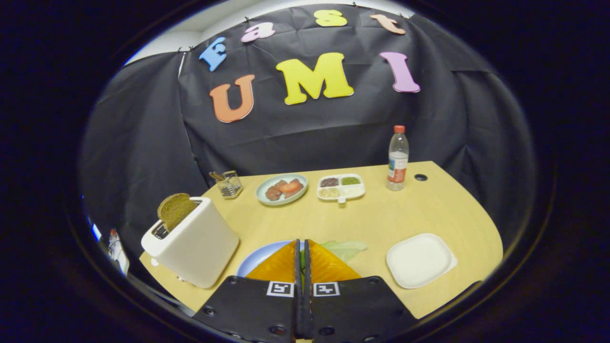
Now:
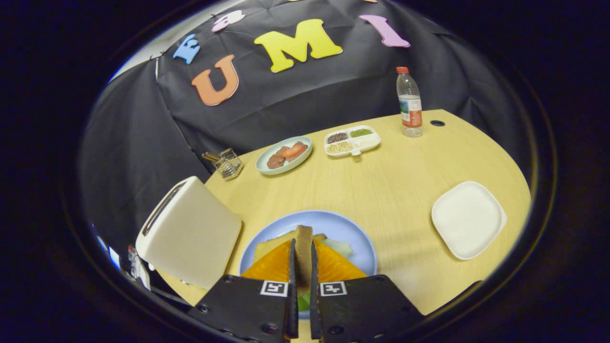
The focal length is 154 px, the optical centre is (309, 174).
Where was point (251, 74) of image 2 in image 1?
[266, 100]
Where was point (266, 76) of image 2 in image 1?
[279, 107]
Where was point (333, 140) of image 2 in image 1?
[326, 184]
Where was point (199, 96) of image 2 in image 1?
[214, 109]
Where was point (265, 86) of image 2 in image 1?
[276, 116]
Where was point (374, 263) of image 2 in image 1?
hidden
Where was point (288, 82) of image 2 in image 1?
[297, 117]
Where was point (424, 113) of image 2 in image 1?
[411, 166]
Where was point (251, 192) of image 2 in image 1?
[248, 216]
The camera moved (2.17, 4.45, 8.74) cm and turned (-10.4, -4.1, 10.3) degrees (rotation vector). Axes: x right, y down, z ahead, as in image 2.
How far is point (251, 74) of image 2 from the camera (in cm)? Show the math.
Same point in image 1: (266, 100)
Lens distortion: too large to triangulate
Depth by eye ≈ 56.6 cm
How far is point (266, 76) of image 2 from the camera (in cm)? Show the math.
Same point in image 1: (279, 107)
Lens distortion: too large to triangulate
Depth by eye ≈ 57.9 cm
